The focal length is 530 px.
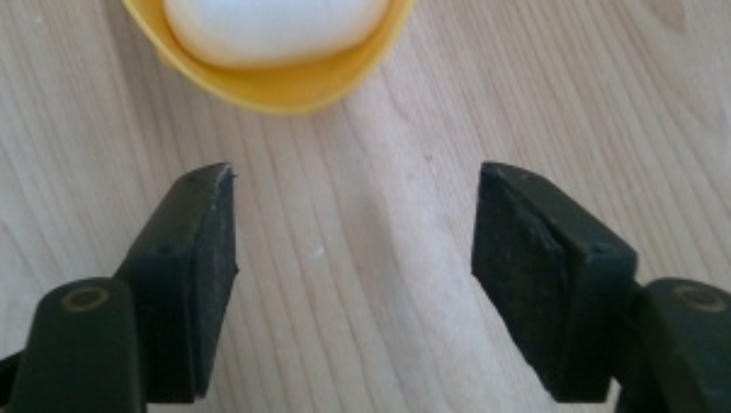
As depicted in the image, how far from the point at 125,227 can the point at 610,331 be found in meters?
0.130

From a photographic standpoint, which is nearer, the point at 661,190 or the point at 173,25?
the point at 173,25

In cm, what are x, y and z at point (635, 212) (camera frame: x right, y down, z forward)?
(8.3, 0.2, 17.2)

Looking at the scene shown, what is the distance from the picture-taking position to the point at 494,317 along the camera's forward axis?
0.543 feet

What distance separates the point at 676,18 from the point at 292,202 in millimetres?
136

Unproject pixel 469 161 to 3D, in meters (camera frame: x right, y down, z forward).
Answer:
(0.032, -0.014, 0.166)

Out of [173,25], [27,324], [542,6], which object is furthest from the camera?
[542,6]

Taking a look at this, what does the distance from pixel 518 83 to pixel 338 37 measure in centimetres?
7.6

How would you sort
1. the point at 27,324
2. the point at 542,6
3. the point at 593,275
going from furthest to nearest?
the point at 542,6
the point at 27,324
the point at 593,275

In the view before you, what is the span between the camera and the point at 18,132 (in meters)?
0.149

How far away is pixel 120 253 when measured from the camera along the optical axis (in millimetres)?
152

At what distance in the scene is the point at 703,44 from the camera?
0.176 metres

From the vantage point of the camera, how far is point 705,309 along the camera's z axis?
6.8cm

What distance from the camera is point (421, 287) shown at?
0.163 meters

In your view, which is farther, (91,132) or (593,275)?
(91,132)

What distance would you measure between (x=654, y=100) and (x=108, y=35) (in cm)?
17.2

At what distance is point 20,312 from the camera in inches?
5.83

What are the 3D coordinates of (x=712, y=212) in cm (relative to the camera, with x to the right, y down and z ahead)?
(10.8, 0.1, 17.5)

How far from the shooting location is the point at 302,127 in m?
0.159

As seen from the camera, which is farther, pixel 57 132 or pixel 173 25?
pixel 57 132

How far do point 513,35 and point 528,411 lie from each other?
11.5 cm

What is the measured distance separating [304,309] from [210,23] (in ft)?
0.286

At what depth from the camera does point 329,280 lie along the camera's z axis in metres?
0.159
